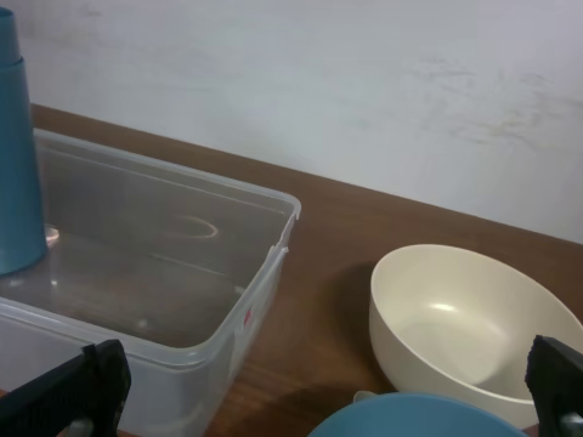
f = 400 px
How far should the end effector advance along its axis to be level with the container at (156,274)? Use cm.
Around 23.9 cm to go.
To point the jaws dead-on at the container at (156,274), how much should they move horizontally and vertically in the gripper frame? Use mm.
It's 153 mm to the left and 131 mm down in the gripper's frame.
